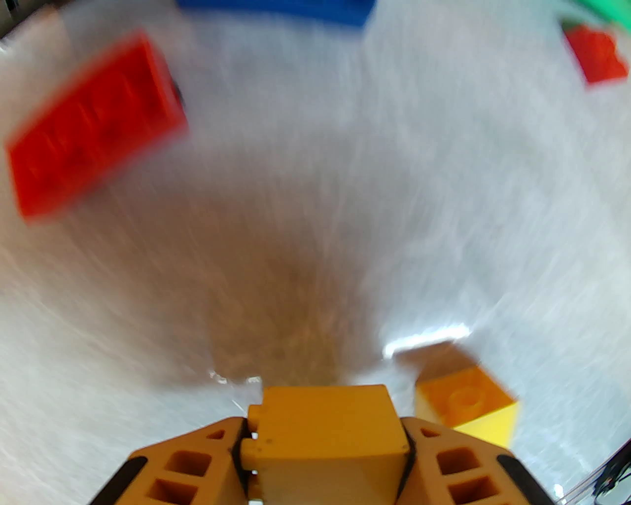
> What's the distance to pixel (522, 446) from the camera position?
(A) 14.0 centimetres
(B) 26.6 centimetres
A
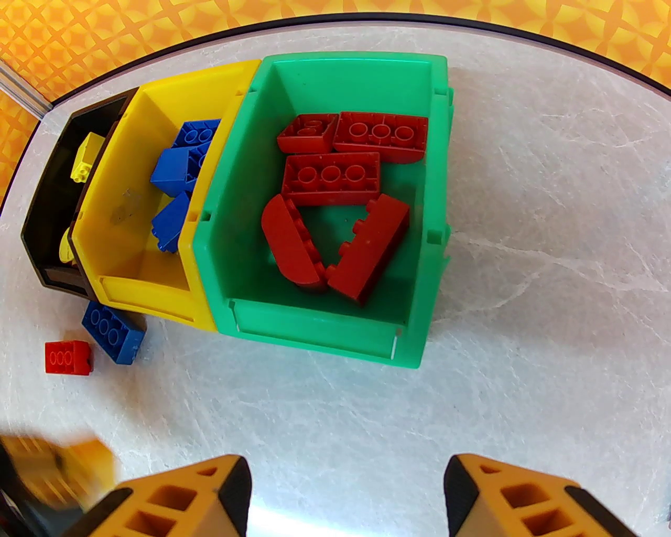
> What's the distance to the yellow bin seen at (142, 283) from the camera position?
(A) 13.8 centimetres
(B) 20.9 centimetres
B
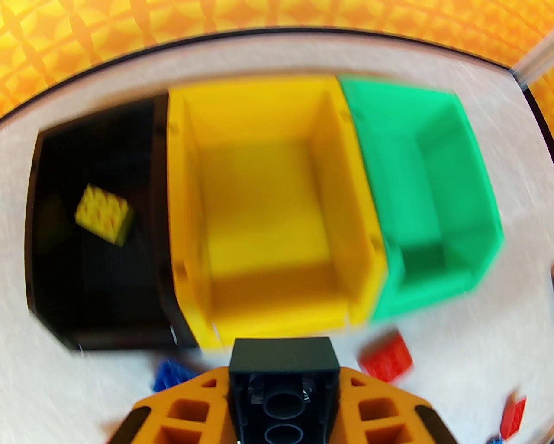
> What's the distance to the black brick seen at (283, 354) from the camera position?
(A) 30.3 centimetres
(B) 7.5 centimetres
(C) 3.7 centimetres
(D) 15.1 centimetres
B
